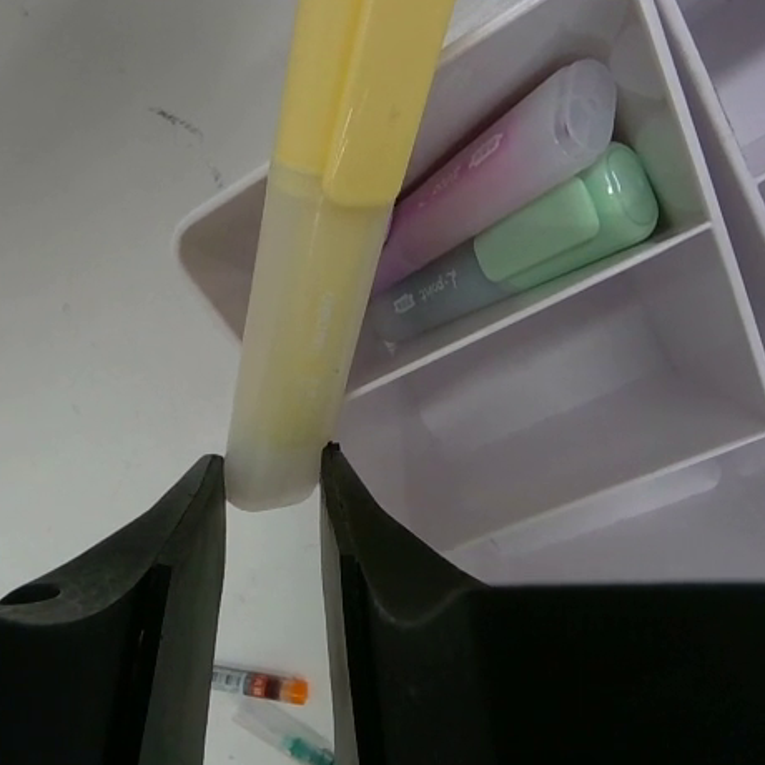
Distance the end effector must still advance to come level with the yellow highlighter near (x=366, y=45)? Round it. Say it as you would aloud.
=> One inch
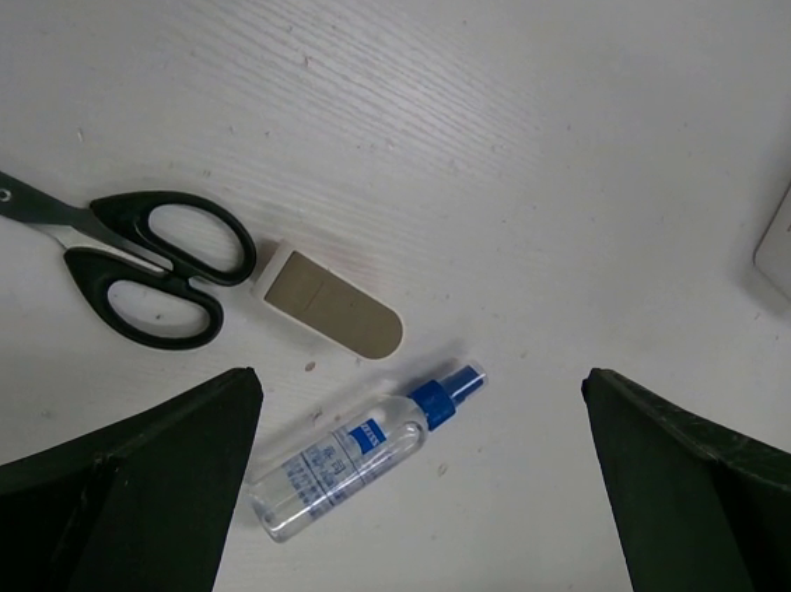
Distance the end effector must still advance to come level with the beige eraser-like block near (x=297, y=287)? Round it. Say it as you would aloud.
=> Three inches
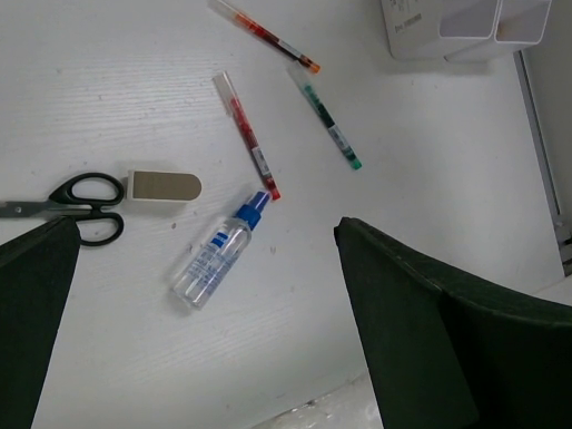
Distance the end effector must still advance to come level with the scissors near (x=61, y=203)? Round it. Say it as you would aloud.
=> Five inches
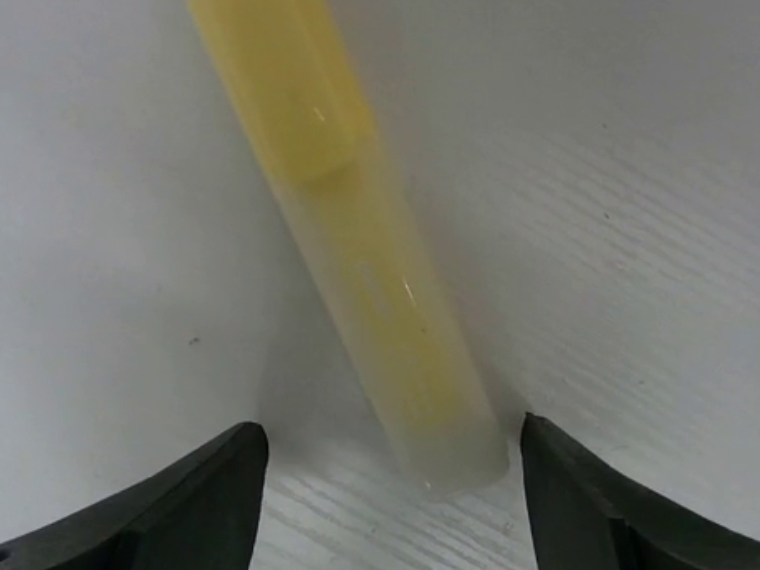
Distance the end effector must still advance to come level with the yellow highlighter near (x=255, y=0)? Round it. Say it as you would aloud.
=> Two inches
